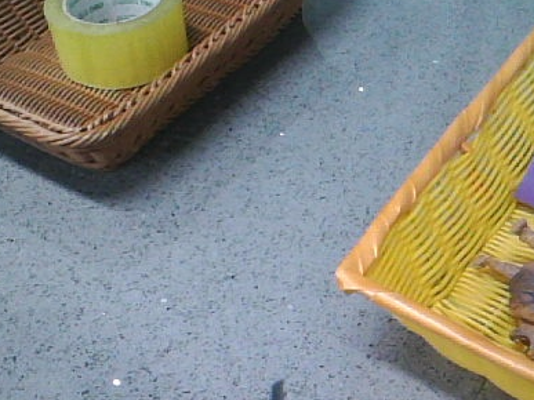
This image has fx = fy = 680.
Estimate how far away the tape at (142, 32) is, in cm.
53.7
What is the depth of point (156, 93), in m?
0.461
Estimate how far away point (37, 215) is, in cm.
48.6
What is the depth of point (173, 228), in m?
0.469
